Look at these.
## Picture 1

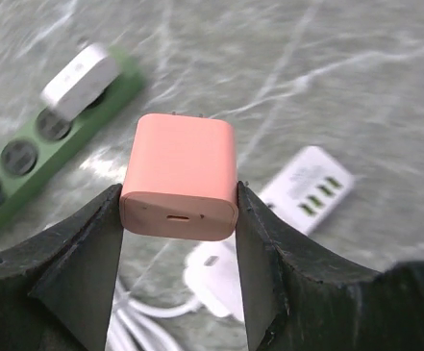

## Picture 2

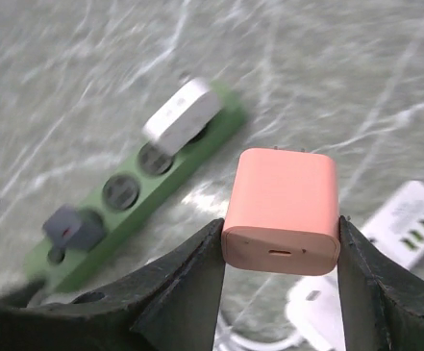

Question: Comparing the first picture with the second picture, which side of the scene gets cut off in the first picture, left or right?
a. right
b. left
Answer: b.

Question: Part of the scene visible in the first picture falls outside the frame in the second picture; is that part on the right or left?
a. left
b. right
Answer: b.

